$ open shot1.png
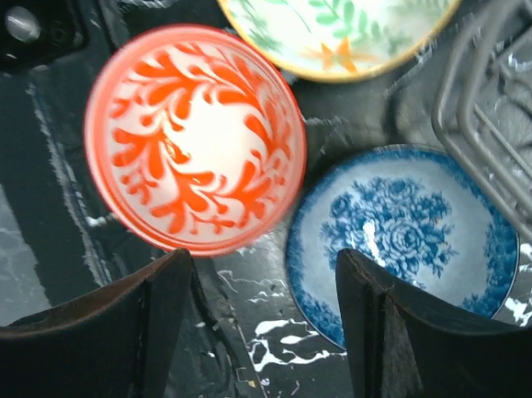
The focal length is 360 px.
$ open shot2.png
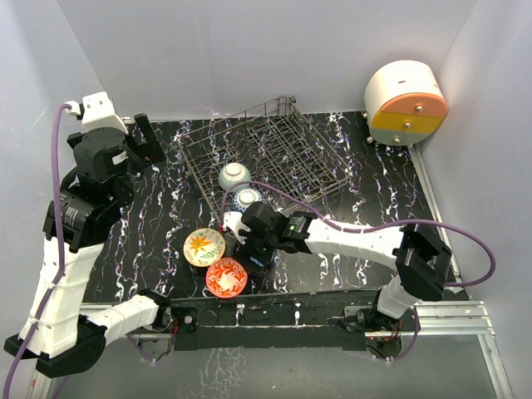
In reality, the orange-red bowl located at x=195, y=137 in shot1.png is 115 millimeters wide.
